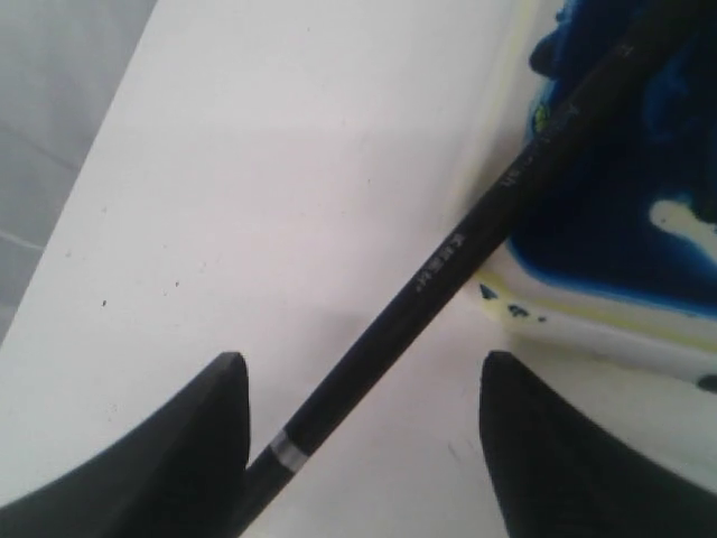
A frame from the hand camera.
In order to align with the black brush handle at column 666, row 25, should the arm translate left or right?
Right.
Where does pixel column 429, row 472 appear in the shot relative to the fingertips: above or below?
Below.
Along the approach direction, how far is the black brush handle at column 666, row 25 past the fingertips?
2.1 inches.
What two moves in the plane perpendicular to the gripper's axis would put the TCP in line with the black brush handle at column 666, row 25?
3.1 inches right, 2.9 inches up.
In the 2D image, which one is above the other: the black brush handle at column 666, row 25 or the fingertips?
The black brush handle at column 666, row 25.
